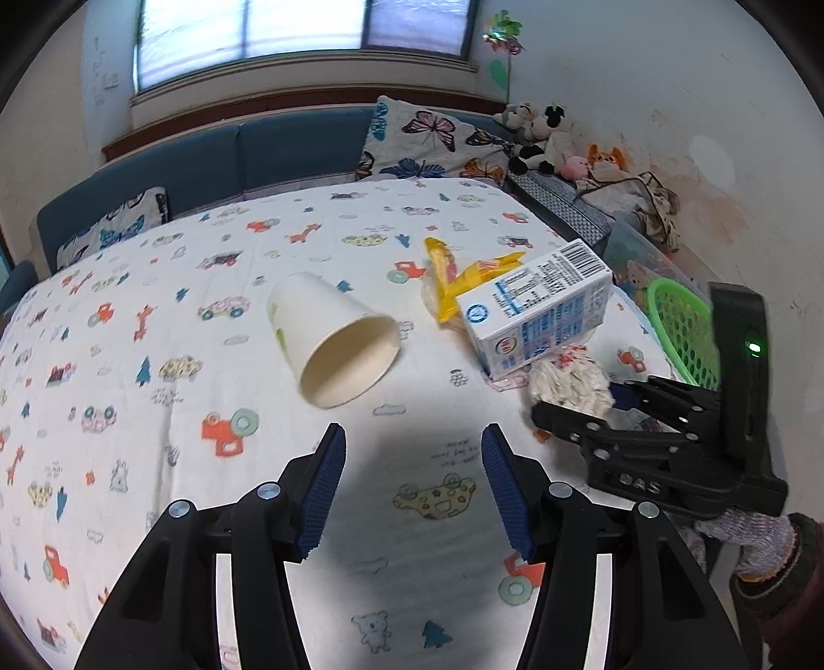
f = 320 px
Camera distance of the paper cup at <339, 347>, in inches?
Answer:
That's 8.0 in.
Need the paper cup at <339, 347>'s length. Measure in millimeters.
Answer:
I'd guess 96 mm.
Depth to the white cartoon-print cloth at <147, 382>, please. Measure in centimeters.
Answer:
Maybe 20.1 cm.
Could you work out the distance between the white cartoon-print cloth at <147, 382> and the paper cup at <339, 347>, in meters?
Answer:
I'd say 0.181 m.
